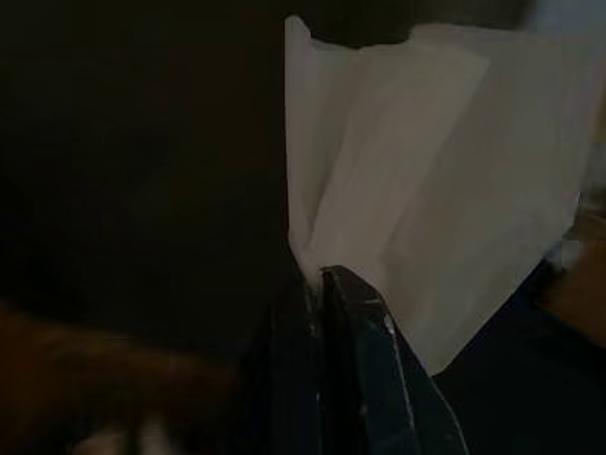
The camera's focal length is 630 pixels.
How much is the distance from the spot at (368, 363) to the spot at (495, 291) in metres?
My estimate is 0.063m.

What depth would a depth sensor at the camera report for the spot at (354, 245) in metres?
It's about 0.121m away.

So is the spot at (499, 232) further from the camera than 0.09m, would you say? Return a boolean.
true

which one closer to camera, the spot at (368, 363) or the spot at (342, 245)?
That's the spot at (368, 363).

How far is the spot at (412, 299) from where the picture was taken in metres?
The camera is 0.124m from the spot at (412, 299).

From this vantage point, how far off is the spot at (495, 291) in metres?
I'd say 0.132m.

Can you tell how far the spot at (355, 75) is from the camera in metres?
It's 0.126m away.

